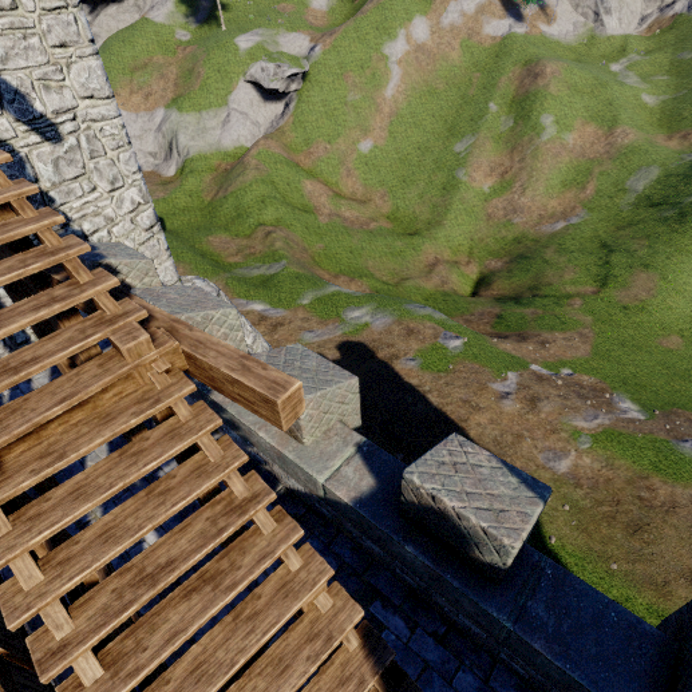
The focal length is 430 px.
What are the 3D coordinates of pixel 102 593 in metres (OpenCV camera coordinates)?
(-1.71, 1.74, 2.96)

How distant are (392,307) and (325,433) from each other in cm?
2459

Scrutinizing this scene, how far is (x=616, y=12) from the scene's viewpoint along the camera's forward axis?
58.4 m

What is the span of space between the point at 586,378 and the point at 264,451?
26156 millimetres

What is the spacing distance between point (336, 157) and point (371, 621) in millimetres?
52682

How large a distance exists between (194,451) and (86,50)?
9.93 m

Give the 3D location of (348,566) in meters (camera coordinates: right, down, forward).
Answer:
(0.04, 3.10, 5.86)

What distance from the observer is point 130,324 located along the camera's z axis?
3682 millimetres

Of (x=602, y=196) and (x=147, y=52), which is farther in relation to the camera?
(x=147, y=52)

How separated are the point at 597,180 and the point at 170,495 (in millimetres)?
53335

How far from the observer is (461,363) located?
25638 millimetres

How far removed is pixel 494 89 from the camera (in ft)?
174

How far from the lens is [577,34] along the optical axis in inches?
2311

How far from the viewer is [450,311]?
3684cm

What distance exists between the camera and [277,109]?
53.8 meters

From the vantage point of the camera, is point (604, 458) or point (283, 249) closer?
point (604, 458)

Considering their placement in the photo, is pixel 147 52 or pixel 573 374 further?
pixel 147 52

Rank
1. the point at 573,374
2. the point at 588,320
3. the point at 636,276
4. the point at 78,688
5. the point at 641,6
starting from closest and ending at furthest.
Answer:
the point at 78,688 → the point at 573,374 → the point at 588,320 → the point at 636,276 → the point at 641,6

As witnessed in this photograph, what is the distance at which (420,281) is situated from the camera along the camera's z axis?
4055cm

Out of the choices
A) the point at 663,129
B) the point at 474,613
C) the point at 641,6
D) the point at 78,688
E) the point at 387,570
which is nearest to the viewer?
the point at 78,688

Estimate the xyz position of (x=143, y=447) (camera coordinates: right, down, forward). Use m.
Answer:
(-1.61, 0.82, 3.42)

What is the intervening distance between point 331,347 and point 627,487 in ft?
56.3

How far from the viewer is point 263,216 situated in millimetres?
42096
